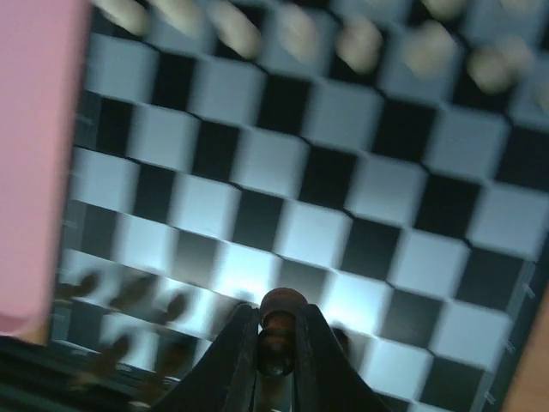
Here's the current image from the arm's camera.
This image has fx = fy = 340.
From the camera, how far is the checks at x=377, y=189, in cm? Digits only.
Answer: 17.6
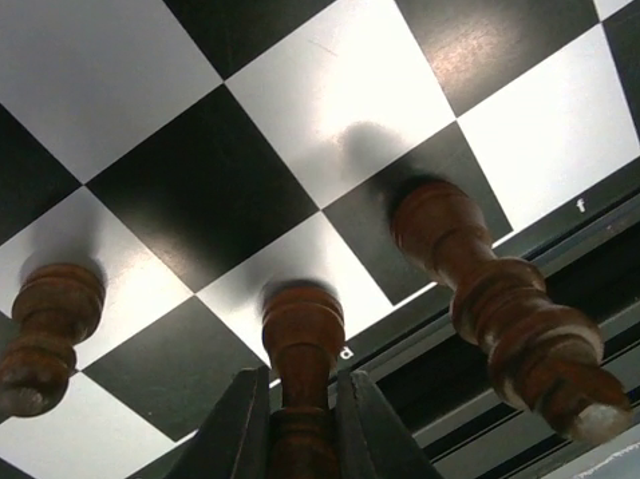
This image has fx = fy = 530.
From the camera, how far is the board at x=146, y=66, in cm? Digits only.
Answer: 8.4
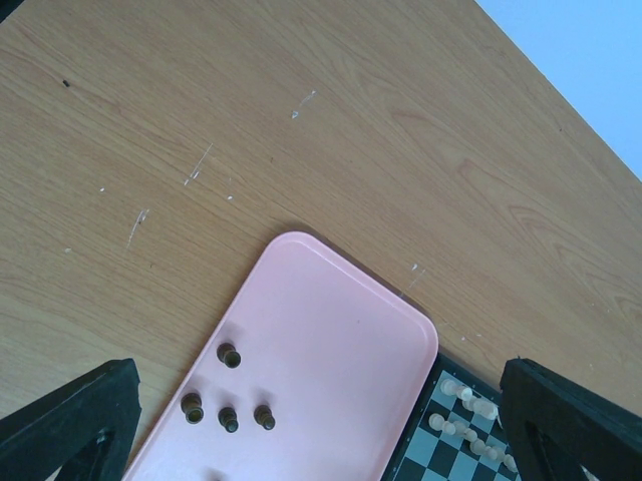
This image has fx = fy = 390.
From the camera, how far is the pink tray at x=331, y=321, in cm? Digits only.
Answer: 38.7
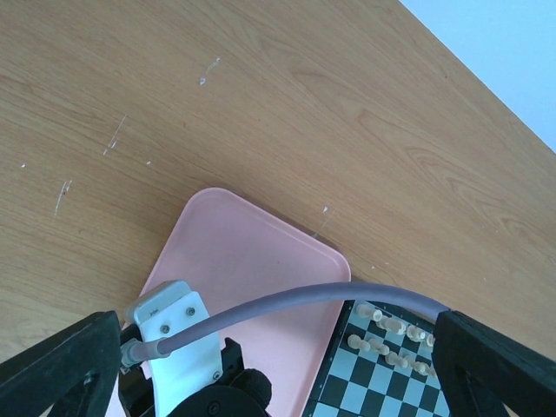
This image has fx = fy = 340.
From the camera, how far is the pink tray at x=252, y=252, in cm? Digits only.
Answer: 37.6
